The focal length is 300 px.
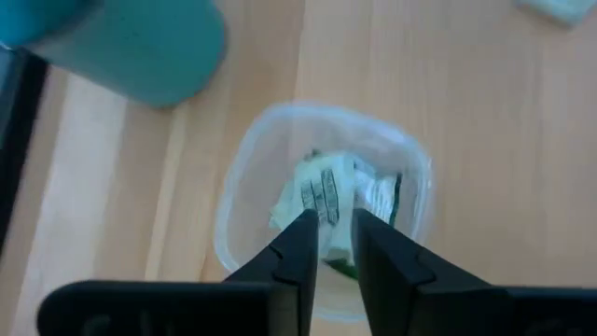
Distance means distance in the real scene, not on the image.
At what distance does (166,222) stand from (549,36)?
25.6cm

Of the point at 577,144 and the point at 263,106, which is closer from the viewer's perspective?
the point at 577,144

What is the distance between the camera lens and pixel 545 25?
16.3cm

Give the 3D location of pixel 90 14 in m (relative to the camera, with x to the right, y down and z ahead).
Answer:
(-0.095, -0.071, 0.135)

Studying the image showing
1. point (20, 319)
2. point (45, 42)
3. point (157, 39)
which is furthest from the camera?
point (20, 319)

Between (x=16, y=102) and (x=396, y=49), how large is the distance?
31.1 centimetres

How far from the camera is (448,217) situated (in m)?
0.159

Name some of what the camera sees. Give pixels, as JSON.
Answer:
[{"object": "clear tub", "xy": [244, 168]}]

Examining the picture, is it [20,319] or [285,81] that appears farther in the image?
[20,319]

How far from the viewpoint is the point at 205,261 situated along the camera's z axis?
0.194 metres

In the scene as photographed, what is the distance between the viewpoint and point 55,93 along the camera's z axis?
265mm

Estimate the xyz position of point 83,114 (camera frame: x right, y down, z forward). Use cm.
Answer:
(-18.3, -4.8, 25.1)

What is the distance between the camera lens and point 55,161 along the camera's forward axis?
0.818ft

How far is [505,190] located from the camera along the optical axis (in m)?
0.154

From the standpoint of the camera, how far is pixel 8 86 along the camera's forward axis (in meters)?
0.258

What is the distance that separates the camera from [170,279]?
0.199 metres

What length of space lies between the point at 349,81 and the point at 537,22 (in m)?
0.106

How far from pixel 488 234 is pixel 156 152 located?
0.718ft
